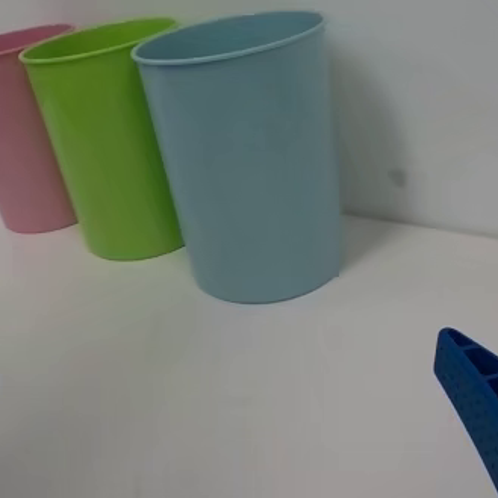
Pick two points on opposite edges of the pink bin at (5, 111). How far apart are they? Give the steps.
Actual size ≈ 25.1 cm
Endpoints: (5, 34), (7, 226)
Size in the image = √((7 - 5)² + (226 - 34)²) = 192 px
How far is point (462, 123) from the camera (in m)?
0.522
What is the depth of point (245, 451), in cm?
38.1
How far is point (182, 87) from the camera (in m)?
0.442
